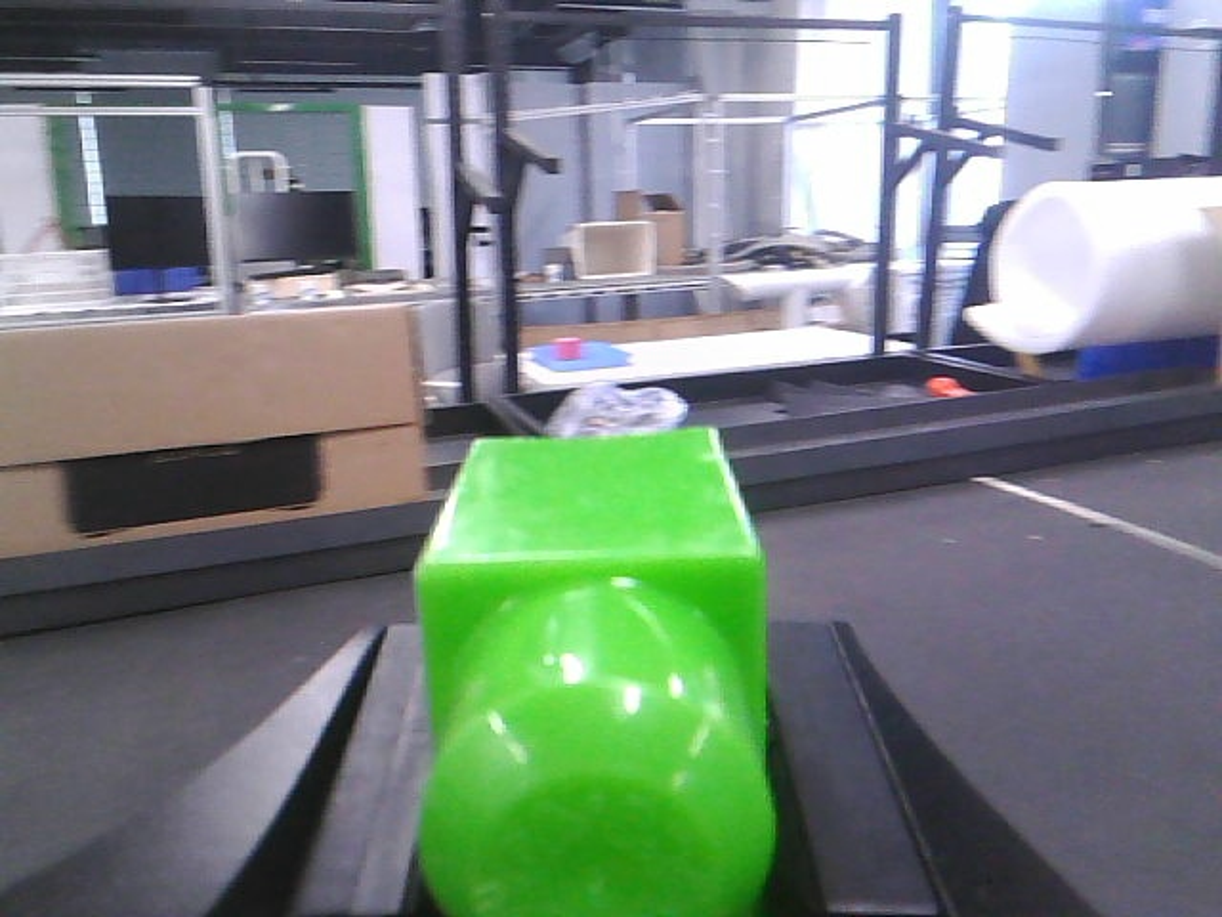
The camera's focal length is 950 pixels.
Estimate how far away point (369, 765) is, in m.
0.096
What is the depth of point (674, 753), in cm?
7.7
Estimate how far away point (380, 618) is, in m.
0.914
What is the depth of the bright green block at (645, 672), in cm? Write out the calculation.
Physical size ≈ 3.3 cm
Opposite edges: (426, 676), (765, 671)
Size in pixels = √((765 − 426)² + (676 − 671)²) = 339 px
Distance = focal length × physical size ÷ size in pixels = 950 × 3.3 ÷ 339 = 9.2 cm
